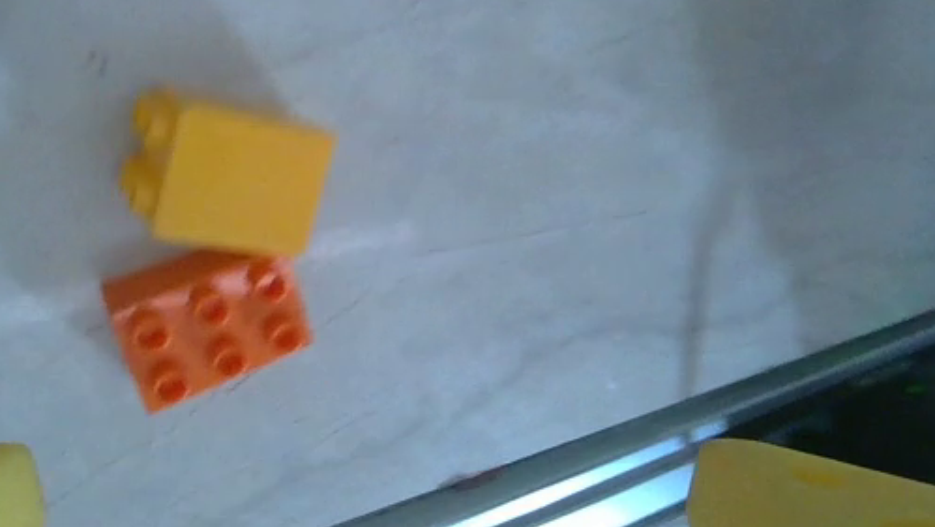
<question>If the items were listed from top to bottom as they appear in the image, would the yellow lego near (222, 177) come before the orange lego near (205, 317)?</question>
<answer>yes</answer>
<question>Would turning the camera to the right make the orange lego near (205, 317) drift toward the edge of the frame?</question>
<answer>yes</answer>
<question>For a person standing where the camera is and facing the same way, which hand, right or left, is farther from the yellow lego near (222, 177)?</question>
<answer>right</answer>
